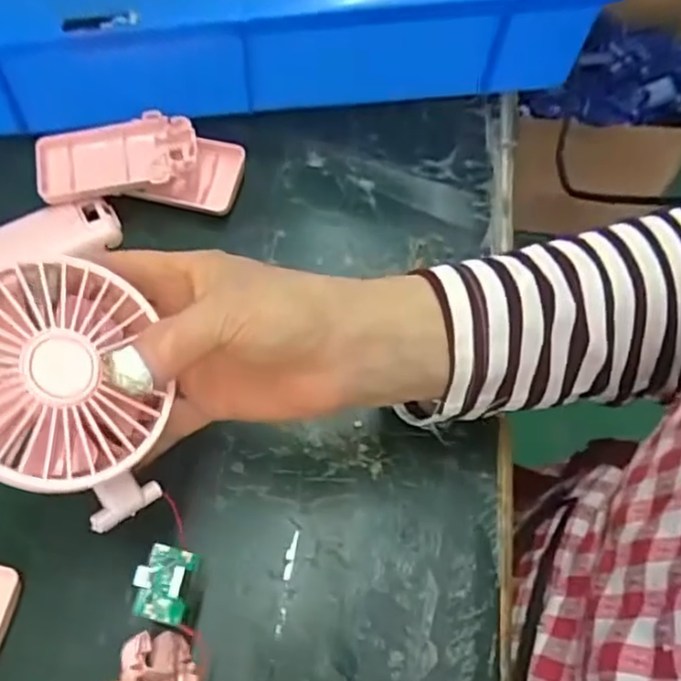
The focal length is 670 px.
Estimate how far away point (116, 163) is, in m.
0.399
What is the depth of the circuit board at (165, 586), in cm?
28.2
